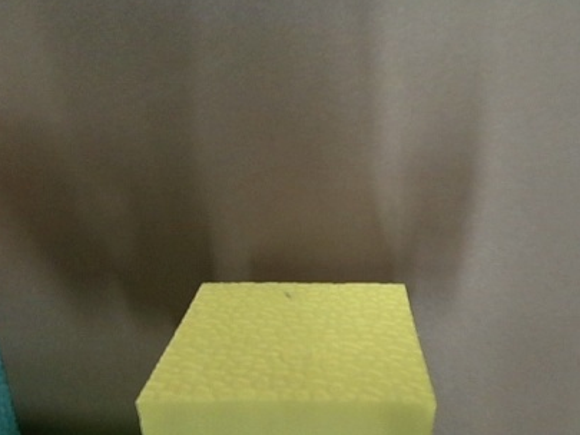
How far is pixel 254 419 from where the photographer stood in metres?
0.11

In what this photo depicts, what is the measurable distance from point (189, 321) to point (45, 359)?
3.05 inches

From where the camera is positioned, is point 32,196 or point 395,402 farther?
point 32,196

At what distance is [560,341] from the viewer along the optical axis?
17.4 cm

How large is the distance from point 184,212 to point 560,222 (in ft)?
0.37

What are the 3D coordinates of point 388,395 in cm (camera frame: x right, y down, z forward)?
(2.0, 3.6, 10.9)

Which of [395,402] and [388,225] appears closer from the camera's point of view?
[395,402]

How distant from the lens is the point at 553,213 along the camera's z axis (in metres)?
0.16

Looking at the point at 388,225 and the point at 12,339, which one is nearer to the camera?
the point at 388,225

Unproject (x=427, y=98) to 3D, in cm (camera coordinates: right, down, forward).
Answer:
(3.9, -3.3, 15.6)

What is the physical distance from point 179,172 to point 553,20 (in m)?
0.11

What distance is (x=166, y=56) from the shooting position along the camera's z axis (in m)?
0.16

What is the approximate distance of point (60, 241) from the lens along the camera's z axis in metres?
0.18

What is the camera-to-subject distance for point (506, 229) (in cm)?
16.5

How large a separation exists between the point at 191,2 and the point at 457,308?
0.12 meters

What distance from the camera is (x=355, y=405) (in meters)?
0.11

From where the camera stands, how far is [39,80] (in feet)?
0.54
